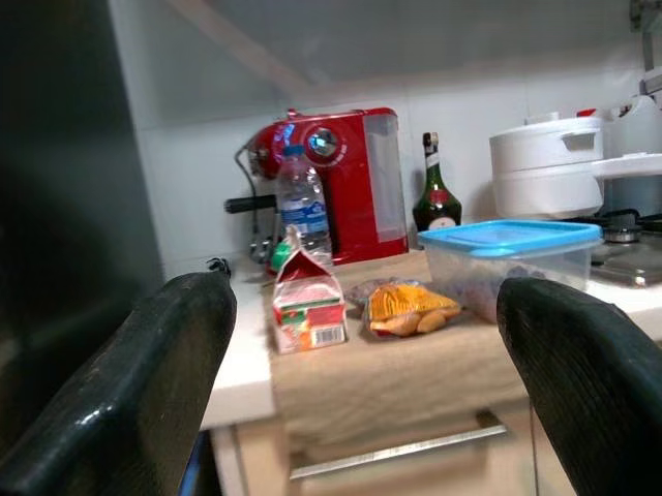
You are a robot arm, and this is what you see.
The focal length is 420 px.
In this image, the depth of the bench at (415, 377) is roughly thirty-six centimetres.
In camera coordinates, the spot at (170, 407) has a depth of seven centimetres.
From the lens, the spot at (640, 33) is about ninety-five centimetres away.
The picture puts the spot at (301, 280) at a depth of thirty-nine centimetres.
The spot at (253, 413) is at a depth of thirty-five centimetres.
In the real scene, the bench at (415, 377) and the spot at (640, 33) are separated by one hundred five centimetres, point to point.
